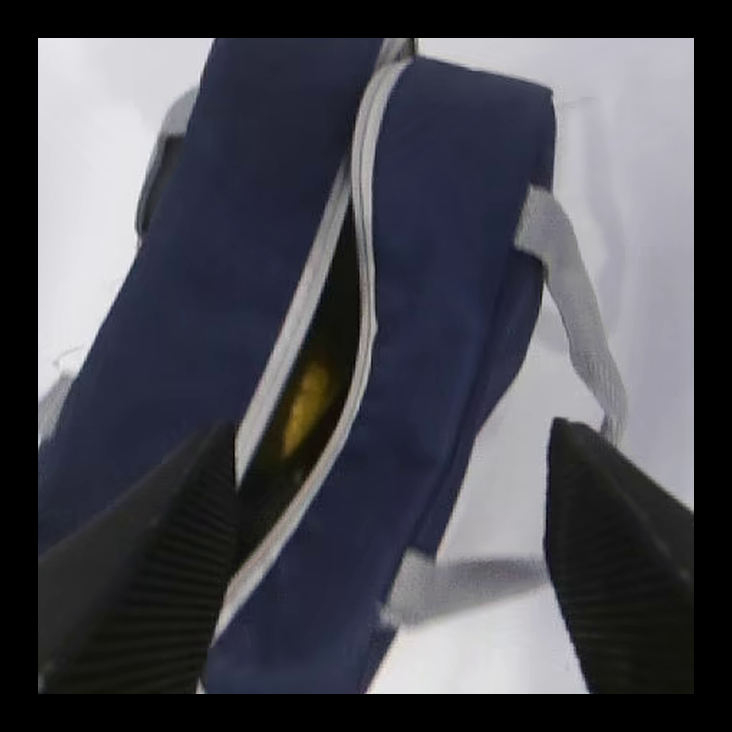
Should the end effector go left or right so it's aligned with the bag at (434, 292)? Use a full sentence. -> Relative to my fingers, the bag at (434, 292) is on my right.
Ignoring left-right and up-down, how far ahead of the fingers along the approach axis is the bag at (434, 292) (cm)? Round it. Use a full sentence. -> Moving straight along its axis, the tool tip reaches the level of the bag at (434, 292) after 8 cm.
